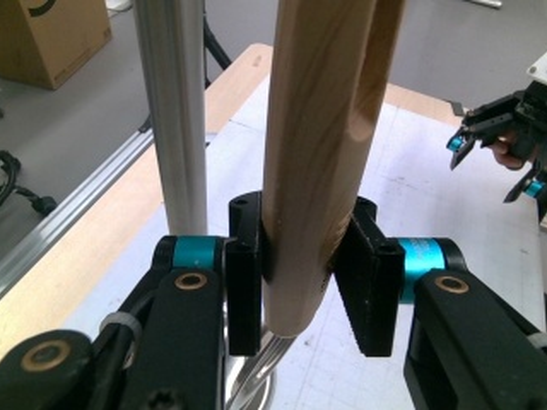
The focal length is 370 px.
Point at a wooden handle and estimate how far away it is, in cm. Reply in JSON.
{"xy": [334, 33], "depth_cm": 6.0}
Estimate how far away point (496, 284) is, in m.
0.478
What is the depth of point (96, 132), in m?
1.503
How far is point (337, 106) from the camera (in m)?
0.067
